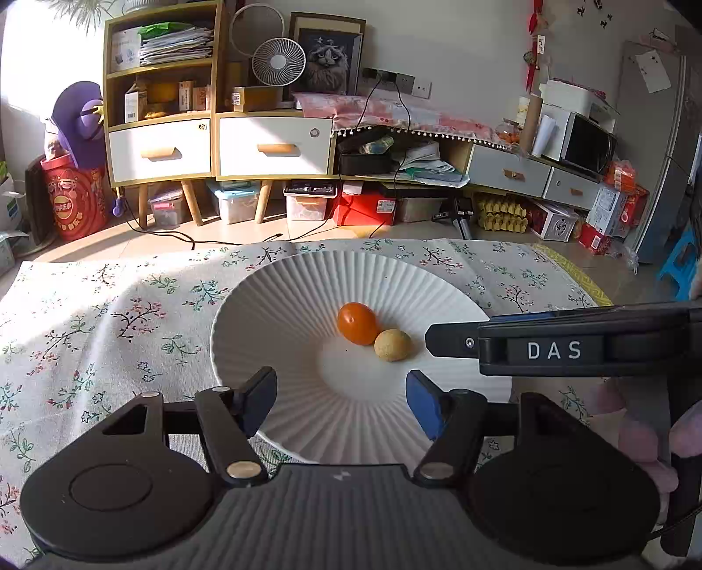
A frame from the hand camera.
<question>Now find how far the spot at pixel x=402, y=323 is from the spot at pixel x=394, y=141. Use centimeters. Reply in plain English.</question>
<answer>Straight line: 95.3 centimeters.</answer>
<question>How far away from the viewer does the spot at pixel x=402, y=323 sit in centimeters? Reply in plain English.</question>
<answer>About 26.8 centimeters from the camera.</answer>
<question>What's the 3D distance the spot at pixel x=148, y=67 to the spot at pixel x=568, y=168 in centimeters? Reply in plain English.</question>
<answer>About 172.8 centimeters, straight-line.</answer>
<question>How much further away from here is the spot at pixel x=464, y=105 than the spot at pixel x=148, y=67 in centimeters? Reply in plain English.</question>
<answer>That's about 52.3 centimeters.</answer>
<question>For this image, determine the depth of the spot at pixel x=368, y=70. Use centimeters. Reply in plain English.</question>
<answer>About 103.1 centimeters.</answer>
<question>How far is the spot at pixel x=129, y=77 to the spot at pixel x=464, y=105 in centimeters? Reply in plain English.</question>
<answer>I'd say 132.9 centimeters.</answer>
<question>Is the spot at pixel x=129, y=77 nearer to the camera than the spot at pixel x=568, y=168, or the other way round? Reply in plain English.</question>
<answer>The closer one is the spot at pixel x=129, y=77.</answer>
